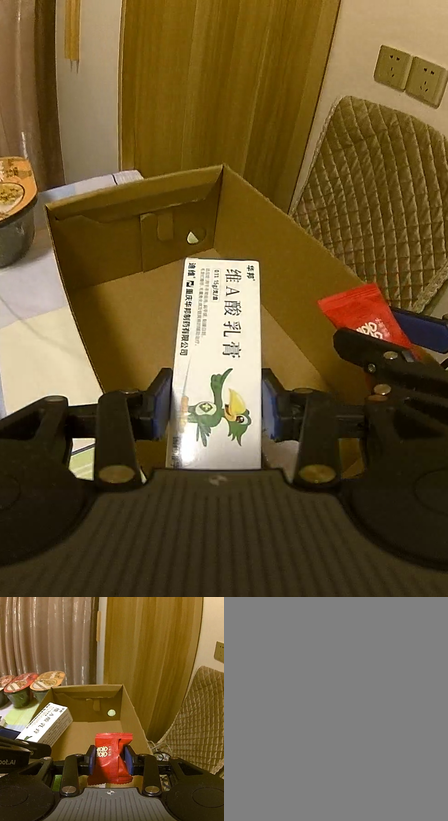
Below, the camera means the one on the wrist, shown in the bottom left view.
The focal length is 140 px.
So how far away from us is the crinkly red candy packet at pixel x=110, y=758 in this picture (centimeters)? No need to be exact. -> 13 centimeters
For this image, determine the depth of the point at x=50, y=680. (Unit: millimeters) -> 526 millimeters
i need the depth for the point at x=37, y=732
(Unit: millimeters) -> 156 millimeters
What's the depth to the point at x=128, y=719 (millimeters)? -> 354 millimeters
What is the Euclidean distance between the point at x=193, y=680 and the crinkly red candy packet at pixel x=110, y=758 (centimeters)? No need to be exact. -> 67 centimeters
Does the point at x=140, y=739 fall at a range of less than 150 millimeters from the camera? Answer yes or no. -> no
